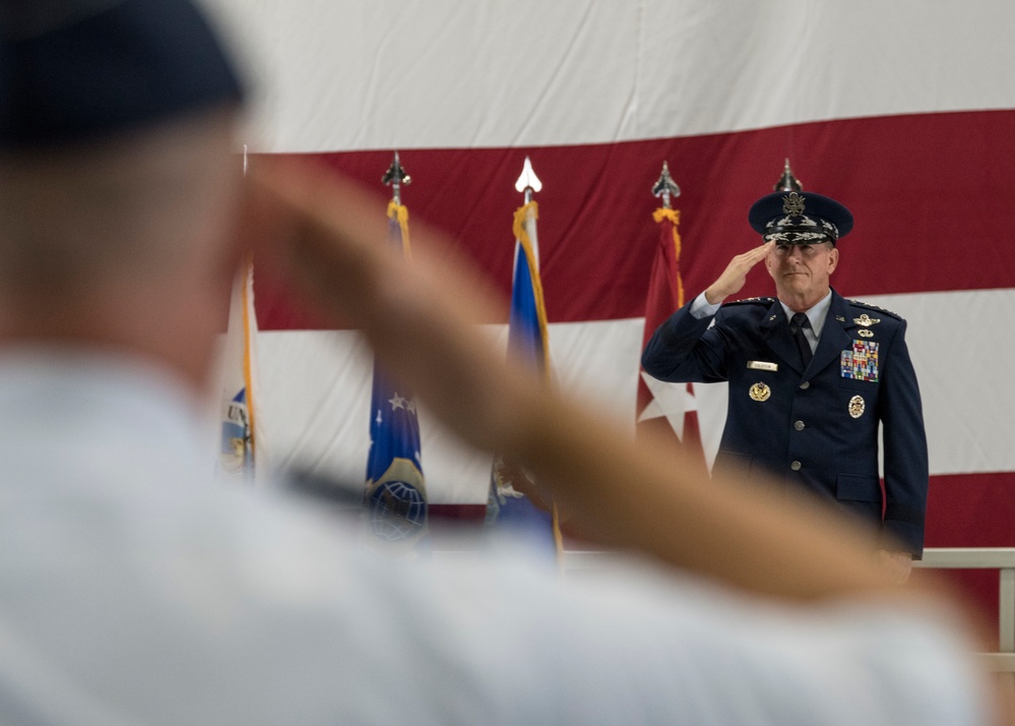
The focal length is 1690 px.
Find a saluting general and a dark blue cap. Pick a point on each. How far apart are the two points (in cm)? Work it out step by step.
Saluting general: pixel (809, 372), depth ≈ 427.4 cm
Dark blue cap: pixel (800, 218), depth ≈ 432.5 cm
Gap in the image plane ≈ 39.6 cm
Depth gap = 432.5 - 427.4 = 5.1 cm
Distance = sqrt(gap in the image plane^2 + depth gap^2) = sqrt(39.6^2 + 5.1^2) = 39.9 cm
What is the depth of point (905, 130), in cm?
512.8
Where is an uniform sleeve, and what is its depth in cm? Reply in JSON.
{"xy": [904, 448], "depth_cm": 417.0}
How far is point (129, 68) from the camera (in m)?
1.909
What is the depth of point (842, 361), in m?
4.258
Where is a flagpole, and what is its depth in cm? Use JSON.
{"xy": [529, 190], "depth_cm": 500.4}
